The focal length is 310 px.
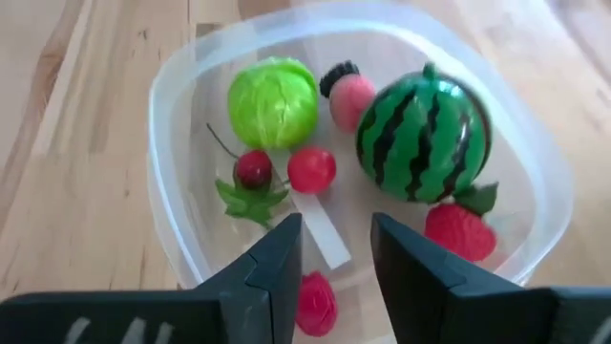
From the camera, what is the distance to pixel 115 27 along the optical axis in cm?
22.6

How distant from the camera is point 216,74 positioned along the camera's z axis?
0.208m

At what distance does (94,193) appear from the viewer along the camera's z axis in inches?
6.48

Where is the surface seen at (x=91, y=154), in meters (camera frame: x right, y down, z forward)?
(-0.126, -0.011, 0.175)

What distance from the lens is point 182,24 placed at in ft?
0.756

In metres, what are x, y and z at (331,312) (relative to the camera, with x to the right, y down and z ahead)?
(0.008, 0.054, 0.120)

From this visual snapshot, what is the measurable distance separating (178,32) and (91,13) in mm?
70

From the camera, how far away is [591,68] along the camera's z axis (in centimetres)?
23.8

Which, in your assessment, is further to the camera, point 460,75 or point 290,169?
point 460,75

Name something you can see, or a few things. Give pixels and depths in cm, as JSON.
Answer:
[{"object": "strawberry", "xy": [458, 230], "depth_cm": 13.4}, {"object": "red berry", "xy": [315, 303], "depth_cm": 11.9}]

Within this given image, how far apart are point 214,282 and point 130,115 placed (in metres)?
0.170

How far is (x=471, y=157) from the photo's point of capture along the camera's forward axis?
12.4 cm

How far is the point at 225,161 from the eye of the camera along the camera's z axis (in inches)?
7.04

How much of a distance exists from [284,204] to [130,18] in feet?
0.632

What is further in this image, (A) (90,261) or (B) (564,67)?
(B) (564,67)

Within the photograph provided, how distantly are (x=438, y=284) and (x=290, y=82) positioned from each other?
118mm

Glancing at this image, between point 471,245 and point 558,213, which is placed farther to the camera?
point 558,213

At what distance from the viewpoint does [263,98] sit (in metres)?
0.148
